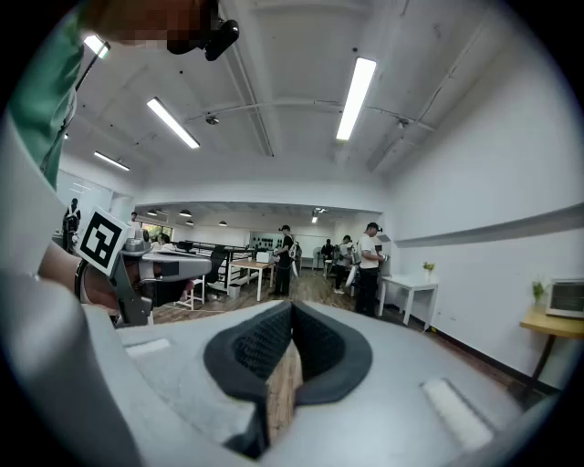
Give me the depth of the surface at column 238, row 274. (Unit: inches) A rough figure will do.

157

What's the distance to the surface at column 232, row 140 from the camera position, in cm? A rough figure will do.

283

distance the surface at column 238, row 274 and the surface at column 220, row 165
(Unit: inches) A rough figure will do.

128

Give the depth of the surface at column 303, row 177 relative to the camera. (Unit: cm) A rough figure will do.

318

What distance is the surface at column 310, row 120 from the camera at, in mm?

2163

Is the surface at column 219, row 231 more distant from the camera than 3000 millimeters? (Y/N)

Y

